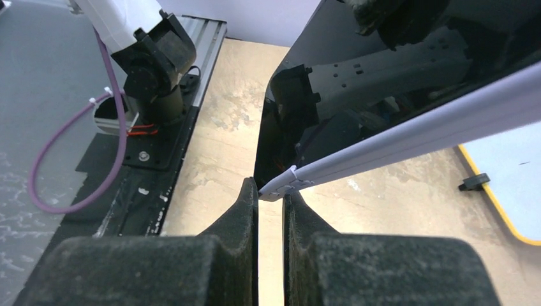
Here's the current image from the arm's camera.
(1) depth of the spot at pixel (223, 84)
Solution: Around 50 cm.
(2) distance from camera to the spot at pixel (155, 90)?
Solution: Around 34 cm.
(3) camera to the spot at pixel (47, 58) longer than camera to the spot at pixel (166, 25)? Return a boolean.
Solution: True
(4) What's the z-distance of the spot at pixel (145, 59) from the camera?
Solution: Around 31 cm.
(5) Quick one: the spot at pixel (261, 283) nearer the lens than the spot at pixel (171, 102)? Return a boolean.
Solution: True
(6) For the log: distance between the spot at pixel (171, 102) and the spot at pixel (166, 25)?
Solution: Around 10 cm.
